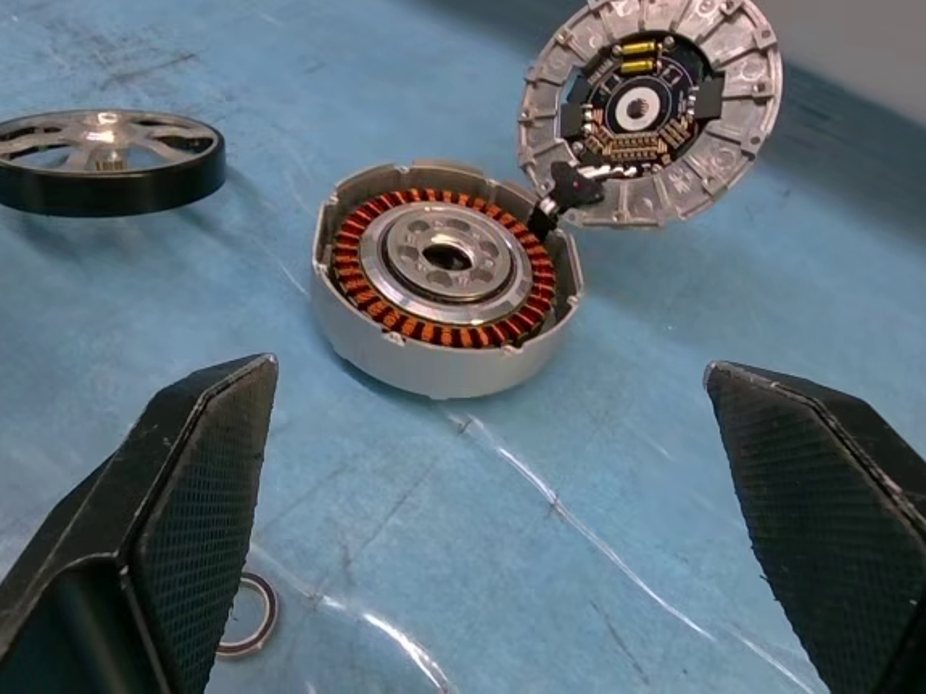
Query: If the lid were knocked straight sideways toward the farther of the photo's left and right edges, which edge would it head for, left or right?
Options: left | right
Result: left
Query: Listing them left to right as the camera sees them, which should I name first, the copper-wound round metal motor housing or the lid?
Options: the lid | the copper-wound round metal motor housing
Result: the copper-wound round metal motor housing
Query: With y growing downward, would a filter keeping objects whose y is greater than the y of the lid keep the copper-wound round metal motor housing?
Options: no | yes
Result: yes
